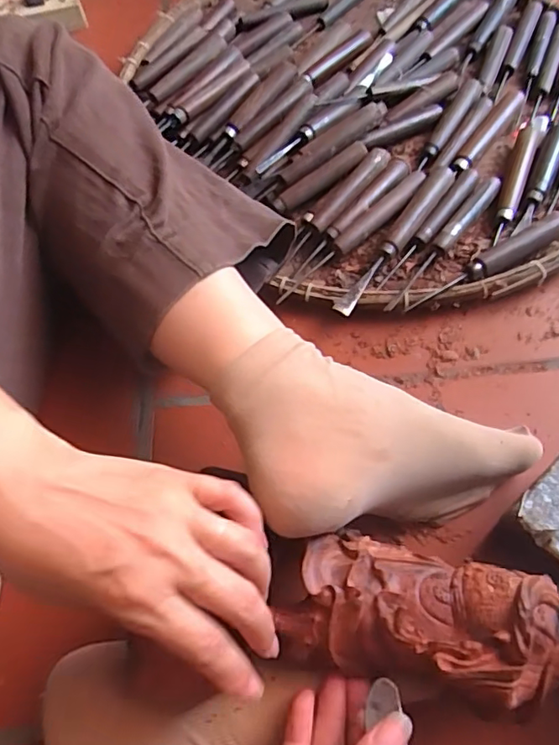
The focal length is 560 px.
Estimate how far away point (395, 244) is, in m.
0.485
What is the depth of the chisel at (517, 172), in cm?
54.2
